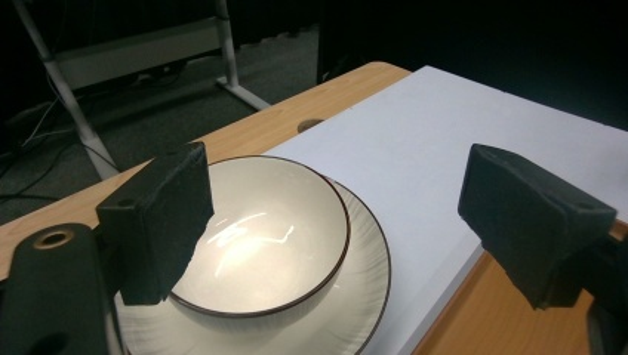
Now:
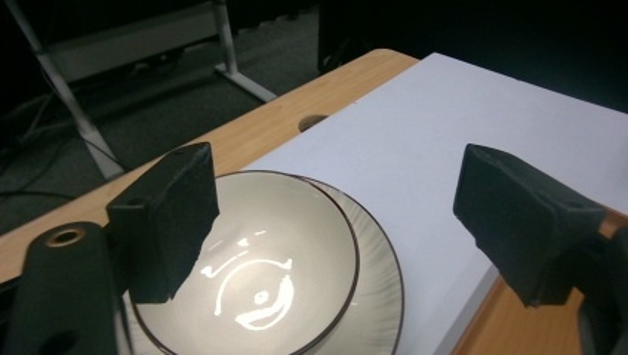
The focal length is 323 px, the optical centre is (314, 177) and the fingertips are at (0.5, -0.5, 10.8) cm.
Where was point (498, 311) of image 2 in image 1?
[479, 288]
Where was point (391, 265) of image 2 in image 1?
[380, 245]
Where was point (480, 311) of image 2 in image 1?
[462, 288]
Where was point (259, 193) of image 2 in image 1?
[260, 175]
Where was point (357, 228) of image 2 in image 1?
[351, 212]
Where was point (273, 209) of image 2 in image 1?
[271, 191]
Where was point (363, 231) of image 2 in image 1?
[356, 216]
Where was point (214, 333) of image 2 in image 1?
[213, 298]
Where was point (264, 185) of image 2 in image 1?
[264, 168]
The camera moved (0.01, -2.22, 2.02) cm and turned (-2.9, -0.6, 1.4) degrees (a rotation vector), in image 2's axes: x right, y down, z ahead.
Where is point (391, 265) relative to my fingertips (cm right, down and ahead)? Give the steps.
Same point in image 1: (380, 245)
Lens distortion: small
Without the rotation = (380, 245) rotated by (2.9, 0.6, -1.4) degrees = (384, 227)
Disparity in y = 227 - 265 = -38 px
Pixels from centre = 227 - 177 = 50 px
Depth = (focal length * move down - pixels from centre * move ahead) / disparity = (323 * (-2.22) - 50 * 2.02) / (-38) = (-717.06 - 101) / (-38) = -818.06 / (-38) = 21.5 cm
Right of the camera = (x - centre x) * depth / focal length = (391 - 314) * 21.5 / 323 = 5.1 cm
Down from the camera = (y - centre y) * depth / focal length = (265 - 177) * 21.5 / 323 = 5.9 cm
From the fingertips = (right, down, depth) - fingertips = (5.1, 5.9, 21.5) - (0.5, -0.5, 10.8) = (4.6, 6.4, 10.7) cm
Would the fingertips close on that exact spot? no
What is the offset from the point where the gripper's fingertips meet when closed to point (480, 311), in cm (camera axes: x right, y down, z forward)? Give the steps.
Same point in image 1: (462, 288)
Lens distortion: small
Without the rotation = (462, 288) rotated by (2.9, 0.6, -1.4) degrees = (466, 267)
Disparity in y = 267 - 311 = -44 px
Pixels from centre = 267 - 177 = 90 px
Depth = (focal length * move down - pixels from centre * move ahead) / disparity = (323 * (-2.22) - 90 * 2.02) / (-44) = (-717.06 - 181.8) / (-44) = -898.86 / (-44) = 20.4 cm
Right of the camera ~ 10.6 cm
Down from the camera ~ 8.6 cm
From the fingertips = (right, down, depth) - fingertips = (10.6, 8.6, 20.4) - (0.5, -0.5, 10.8) = (10.1, 9.1, 9.6) cm
Would the fingertips close on that exact spot? no
